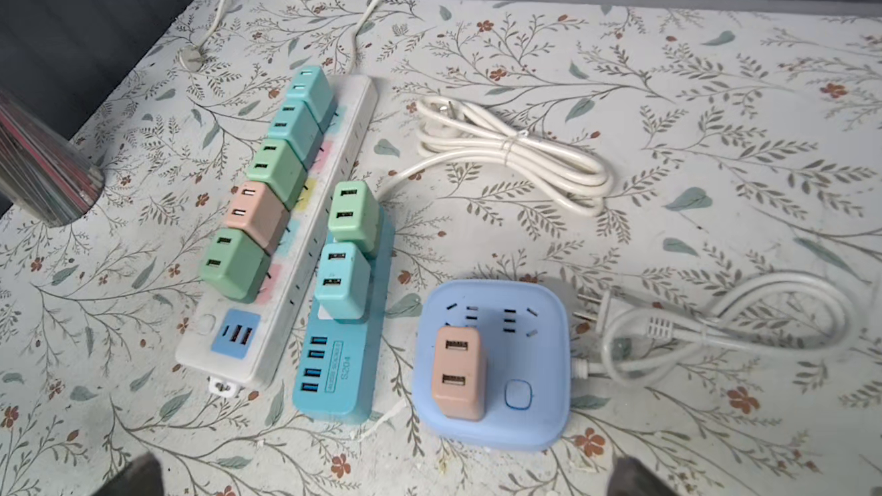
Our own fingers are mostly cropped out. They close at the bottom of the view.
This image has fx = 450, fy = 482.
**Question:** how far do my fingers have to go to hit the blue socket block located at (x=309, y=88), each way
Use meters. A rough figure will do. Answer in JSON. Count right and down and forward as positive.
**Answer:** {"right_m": -0.06, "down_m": -0.01, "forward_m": 0.35}

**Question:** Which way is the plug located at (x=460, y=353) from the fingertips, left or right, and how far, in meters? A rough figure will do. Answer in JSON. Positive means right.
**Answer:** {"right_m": 0.04}

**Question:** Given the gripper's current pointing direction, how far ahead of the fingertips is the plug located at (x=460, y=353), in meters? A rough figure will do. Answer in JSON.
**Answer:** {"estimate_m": 0.13}

